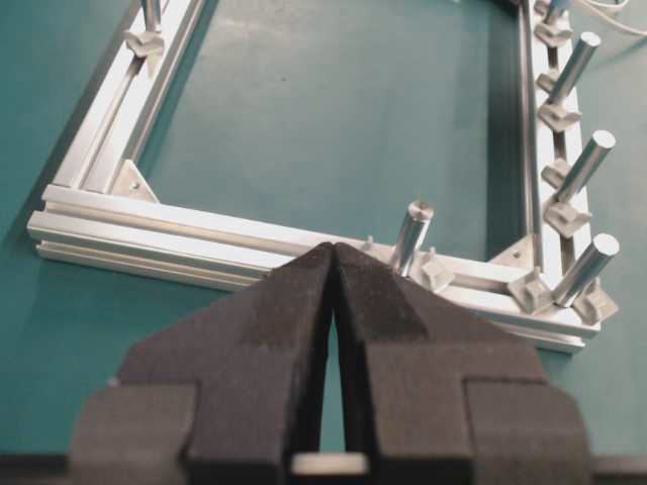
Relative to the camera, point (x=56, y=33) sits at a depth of 45.3 cm.
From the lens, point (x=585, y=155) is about 34.6 cm away.
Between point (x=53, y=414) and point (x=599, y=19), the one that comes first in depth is point (x=53, y=414).
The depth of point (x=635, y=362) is 35.3 cm.
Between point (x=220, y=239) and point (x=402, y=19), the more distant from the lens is point (x=402, y=19).
